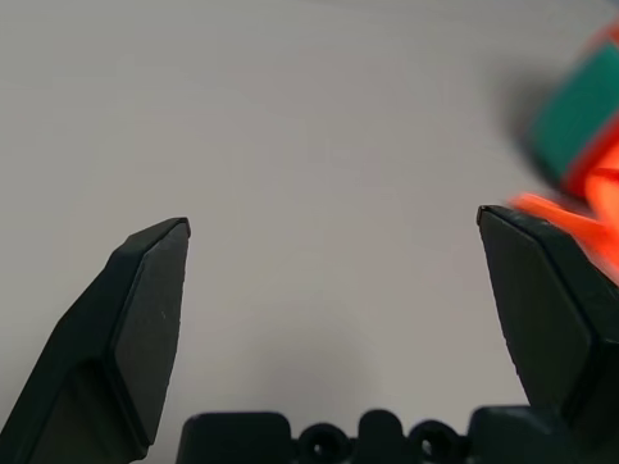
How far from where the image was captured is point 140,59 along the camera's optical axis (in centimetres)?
28.9

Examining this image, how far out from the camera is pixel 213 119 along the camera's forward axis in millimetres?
276

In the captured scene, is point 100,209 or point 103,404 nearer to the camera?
point 103,404

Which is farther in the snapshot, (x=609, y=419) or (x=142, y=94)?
(x=142, y=94)

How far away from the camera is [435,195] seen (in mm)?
304

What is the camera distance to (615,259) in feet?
1.025

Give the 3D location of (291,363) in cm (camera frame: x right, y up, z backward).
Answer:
(-0.7, -5.0, -19.5)

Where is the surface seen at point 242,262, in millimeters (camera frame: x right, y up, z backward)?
(-29, -13, -219)

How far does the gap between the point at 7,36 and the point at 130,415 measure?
0.258 m

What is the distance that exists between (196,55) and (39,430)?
11.21 inches

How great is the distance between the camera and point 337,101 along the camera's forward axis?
335 millimetres

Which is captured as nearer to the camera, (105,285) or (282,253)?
(105,285)

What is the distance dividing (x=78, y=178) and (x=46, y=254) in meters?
0.042

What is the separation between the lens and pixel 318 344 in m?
0.205

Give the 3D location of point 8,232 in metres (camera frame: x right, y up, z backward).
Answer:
(-0.114, 0.000, -0.188)

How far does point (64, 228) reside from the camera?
197 millimetres

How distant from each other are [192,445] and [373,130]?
287mm

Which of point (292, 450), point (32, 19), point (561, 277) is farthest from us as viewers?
point (32, 19)

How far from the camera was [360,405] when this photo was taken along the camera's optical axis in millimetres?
193

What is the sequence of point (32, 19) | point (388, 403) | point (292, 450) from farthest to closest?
point (32, 19) > point (388, 403) > point (292, 450)

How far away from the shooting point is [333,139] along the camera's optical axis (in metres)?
0.305

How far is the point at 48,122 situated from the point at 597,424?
0.239 metres

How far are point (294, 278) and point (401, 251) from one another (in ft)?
0.216
